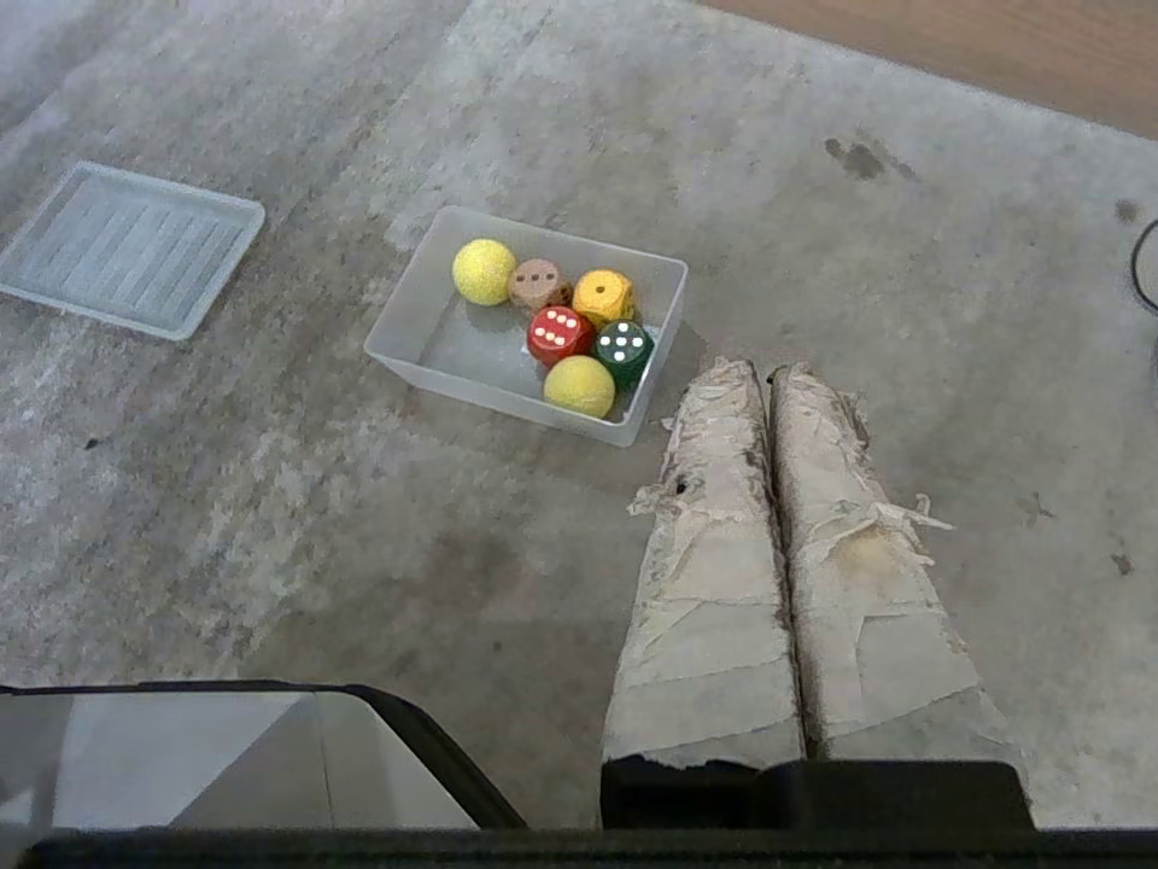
Q: Where would the ball be in the camera's coordinate system (x right, y down, z forward)? Give x, y, z in millimeters.
A: (-210, -172, 763)
